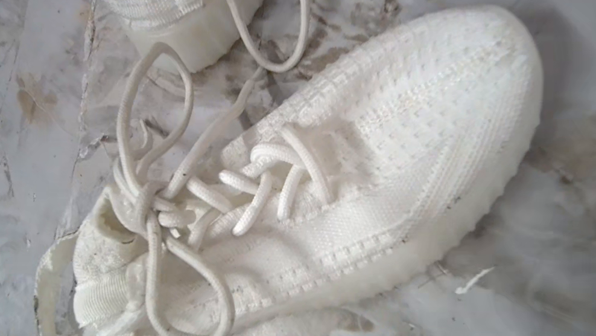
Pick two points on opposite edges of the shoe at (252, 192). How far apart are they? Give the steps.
Actual size ≈ 17.1 cm
Edges: (91, 212), (520, 161)
Size in the image = √((520 - 91)² + (212 - 161)²) = 432 px
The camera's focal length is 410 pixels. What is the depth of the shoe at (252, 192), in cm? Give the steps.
Distance = focal length · actual size / size in the image = 410 · 17.1 / 432 = 16.2 cm
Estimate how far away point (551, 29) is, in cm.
16.9
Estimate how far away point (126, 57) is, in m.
0.276
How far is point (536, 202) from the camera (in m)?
0.163
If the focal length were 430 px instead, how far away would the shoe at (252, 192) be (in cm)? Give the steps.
Distance = focal length · actual size / size in the image = 430 · 17.1 / 432 = 17.0 cm
